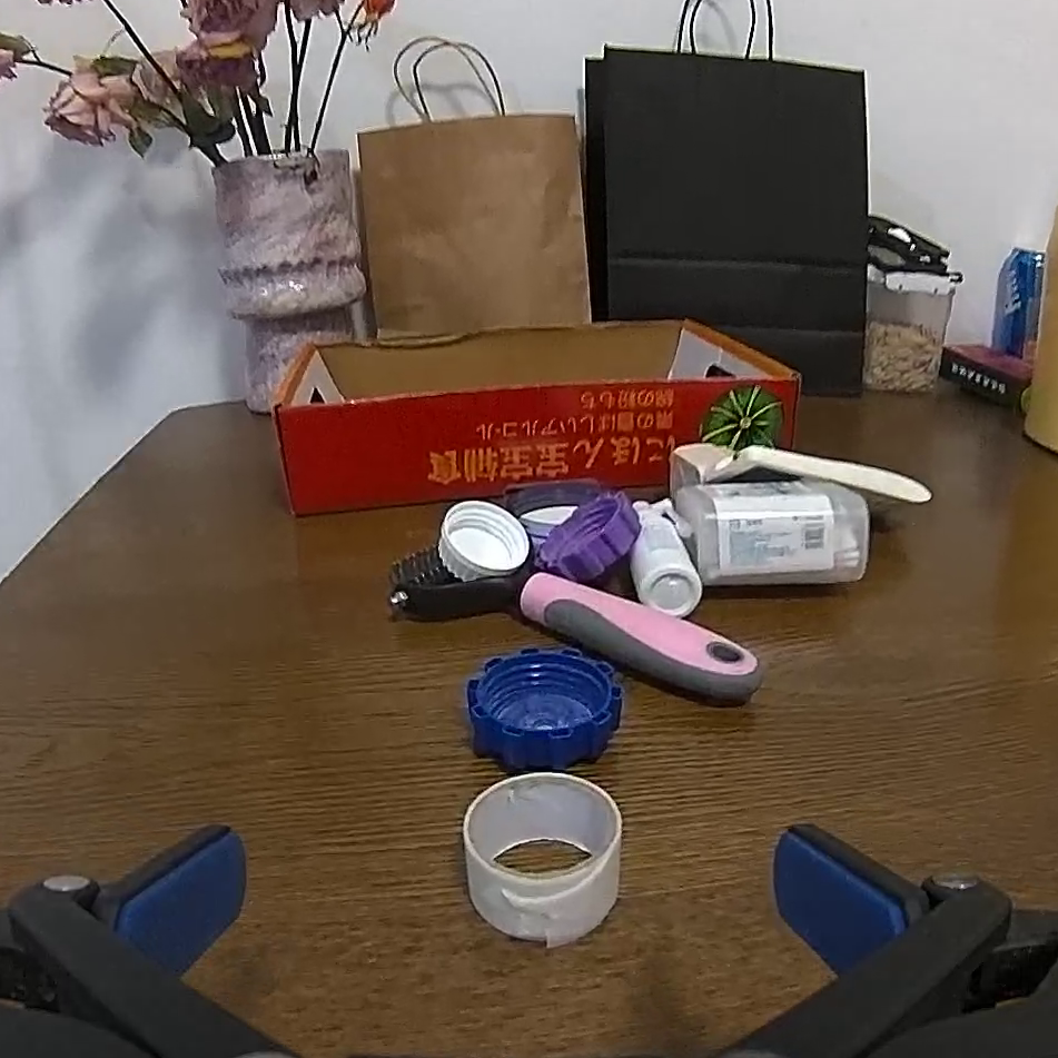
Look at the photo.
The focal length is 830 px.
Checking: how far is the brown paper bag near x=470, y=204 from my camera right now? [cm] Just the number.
68.6
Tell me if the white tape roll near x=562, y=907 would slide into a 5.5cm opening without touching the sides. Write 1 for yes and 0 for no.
1
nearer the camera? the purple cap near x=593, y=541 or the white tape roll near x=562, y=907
white tape roll
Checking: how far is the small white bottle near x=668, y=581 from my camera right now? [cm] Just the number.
35.6
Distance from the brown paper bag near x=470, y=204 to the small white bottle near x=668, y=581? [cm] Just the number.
50.4
